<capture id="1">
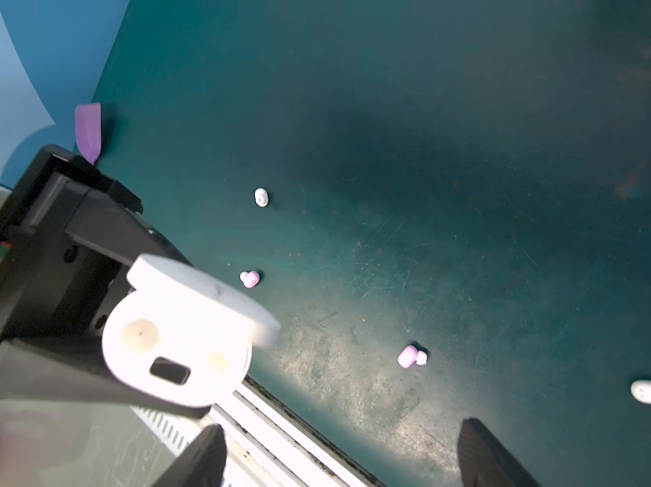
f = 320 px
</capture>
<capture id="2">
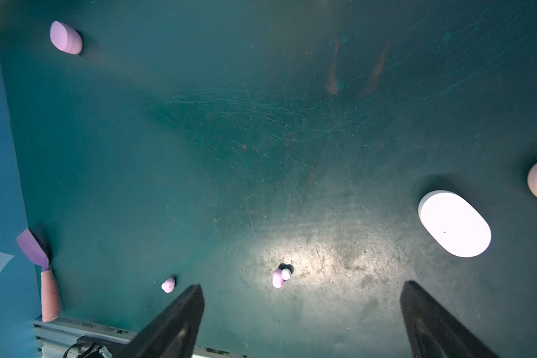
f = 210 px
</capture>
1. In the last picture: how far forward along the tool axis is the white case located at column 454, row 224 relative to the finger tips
3.3 inches
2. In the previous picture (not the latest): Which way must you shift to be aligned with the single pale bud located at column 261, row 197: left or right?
left
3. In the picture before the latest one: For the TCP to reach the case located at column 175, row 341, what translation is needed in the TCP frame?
left 2.3 inches, up 0.2 inches, forward 1.3 inches
